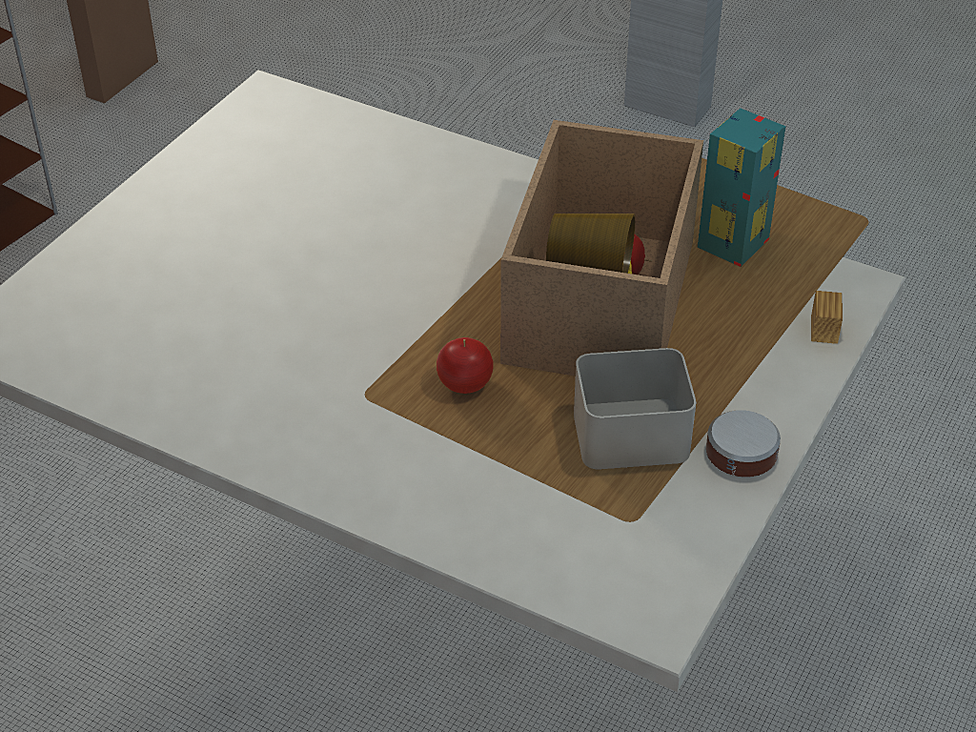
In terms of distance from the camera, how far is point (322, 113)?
2442mm

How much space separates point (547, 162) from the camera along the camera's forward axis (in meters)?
2.078

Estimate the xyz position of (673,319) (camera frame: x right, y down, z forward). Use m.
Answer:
(0.240, -0.060, 2.084)

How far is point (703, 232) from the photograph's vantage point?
218.0cm

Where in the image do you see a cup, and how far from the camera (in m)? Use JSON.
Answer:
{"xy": [592, 240], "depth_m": 1.957}

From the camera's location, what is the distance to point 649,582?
1.776m

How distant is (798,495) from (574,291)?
115.0 cm

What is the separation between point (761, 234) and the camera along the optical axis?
218.3 cm

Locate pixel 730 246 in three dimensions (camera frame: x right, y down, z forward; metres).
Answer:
(0.326, -0.161, 2.163)

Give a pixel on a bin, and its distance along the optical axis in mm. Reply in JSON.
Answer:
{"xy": [630, 395], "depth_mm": 1973}

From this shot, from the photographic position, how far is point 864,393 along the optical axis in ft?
10.240

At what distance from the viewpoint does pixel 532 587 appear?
177.1 centimetres

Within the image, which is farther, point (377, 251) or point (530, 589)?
point (377, 251)

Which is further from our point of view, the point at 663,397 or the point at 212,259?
the point at 212,259

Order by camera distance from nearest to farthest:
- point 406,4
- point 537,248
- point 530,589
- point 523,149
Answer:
point 530,589 → point 537,248 → point 523,149 → point 406,4

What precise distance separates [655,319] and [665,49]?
74.35 inches

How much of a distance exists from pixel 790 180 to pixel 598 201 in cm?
154.0

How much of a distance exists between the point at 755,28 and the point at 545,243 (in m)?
2.134

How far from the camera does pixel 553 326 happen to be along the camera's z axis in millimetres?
1971
